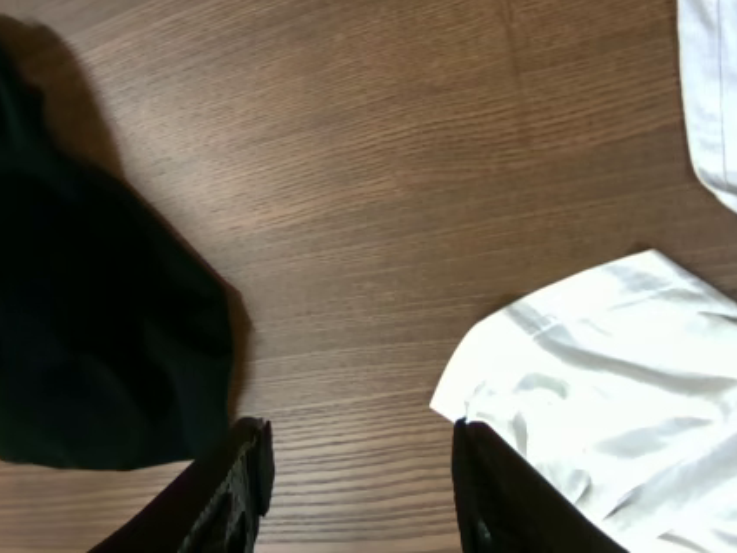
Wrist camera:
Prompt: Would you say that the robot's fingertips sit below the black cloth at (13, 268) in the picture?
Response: yes

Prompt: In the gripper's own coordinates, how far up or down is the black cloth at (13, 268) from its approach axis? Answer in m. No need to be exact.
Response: down: 0.10

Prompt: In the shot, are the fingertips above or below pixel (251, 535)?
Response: above

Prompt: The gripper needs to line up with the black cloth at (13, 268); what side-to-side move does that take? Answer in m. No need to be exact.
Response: left: 0.23

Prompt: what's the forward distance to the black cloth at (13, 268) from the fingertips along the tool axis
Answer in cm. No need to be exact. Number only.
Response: 25

